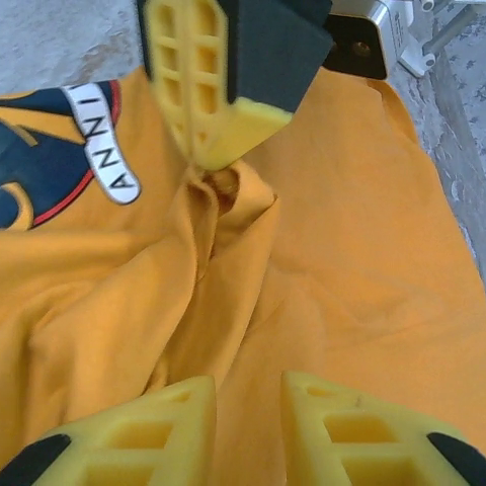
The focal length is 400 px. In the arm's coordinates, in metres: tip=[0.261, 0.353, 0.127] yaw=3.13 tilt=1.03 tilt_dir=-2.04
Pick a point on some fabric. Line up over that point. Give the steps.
Fabric: pixel (317, 257)
Where the gripper would land: (113, 409)
Error right in the picture: about 0.124 m
Error up in the picture: about 0.096 m
Picture right, in the arm's axes = (cos(yaw), sin(yaw)) = (cos(3.13), sin(3.13)) = (-1.000, 0.012)
Picture up, in the arm's axes = (-sin(yaw), cos(yaw)) = (-0.012, -1.000)
Move = error right * picture right + error up * picture up = 0.124 * (-1.000, 0.012) + 0.096 * (-0.012, -1.000) = (-0.125, -0.095) m
New position = tip + move = (0.261, 0.353) + (-0.125, -0.095) = (0.136, 0.258) m
Length of the move = sqrt((-0.125)^2 + (-0.095)^2) = 0.157 m
Lined up to begin with (within 0.02 m)? 0.157 >= 0.02, so no
